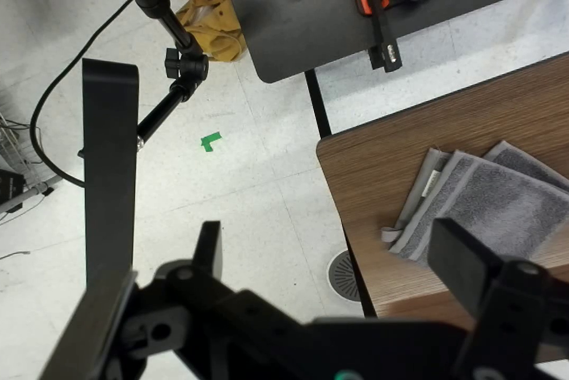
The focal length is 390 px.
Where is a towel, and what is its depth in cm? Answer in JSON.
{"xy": [509, 207], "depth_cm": 51.6}
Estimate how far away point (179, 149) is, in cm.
140.7
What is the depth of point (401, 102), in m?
1.253
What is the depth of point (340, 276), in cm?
151.4
